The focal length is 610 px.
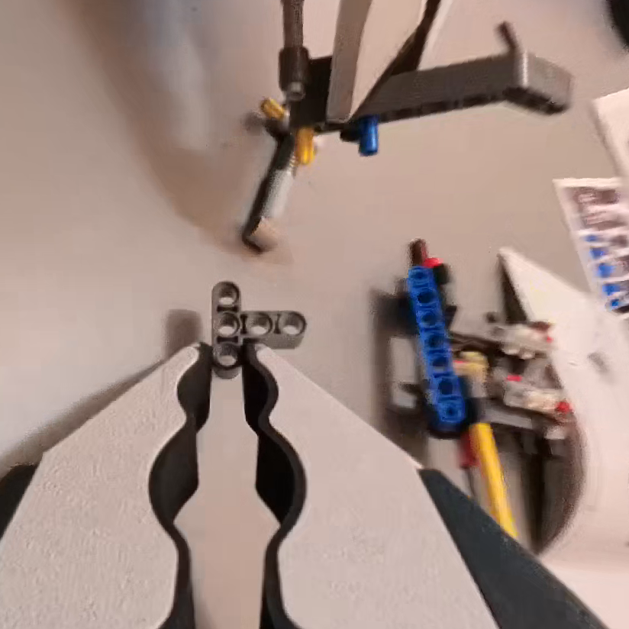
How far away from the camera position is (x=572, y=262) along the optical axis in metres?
0.335

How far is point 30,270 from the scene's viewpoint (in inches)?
5.40

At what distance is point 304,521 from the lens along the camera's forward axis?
0.269 feet

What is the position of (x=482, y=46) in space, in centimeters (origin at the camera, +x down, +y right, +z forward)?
(-12.6, 7.7, 34.0)

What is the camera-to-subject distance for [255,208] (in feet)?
0.638

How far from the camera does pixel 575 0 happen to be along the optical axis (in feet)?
1.485

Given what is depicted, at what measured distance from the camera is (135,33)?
0.184 metres

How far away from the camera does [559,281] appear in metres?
0.320

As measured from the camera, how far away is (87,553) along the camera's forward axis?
7.2 cm

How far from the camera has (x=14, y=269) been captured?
0.135 m
